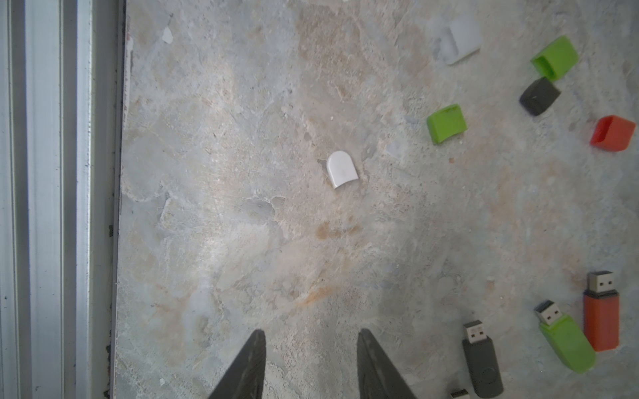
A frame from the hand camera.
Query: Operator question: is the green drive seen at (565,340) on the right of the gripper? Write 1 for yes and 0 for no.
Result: 1
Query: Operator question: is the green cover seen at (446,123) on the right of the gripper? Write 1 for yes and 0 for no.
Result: 1
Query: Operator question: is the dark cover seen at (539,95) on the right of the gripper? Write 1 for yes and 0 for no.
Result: 1
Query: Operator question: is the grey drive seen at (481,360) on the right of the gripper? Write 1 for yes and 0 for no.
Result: 1
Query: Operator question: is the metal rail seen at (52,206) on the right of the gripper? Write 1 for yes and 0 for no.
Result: 0
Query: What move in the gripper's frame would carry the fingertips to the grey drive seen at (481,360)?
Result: 12.1 cm right / 7.1 cm down / 3.7 cm forward
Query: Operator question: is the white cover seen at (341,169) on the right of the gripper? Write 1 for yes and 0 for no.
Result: 1
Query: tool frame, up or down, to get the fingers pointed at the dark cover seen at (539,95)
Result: up
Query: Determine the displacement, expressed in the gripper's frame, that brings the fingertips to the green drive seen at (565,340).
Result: 18.0 cm right / 5.8 cm down / 4.3 cm forward
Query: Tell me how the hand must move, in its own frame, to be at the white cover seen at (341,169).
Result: 1.9 cm right / 4.5 cm up / 8.0 cm forward
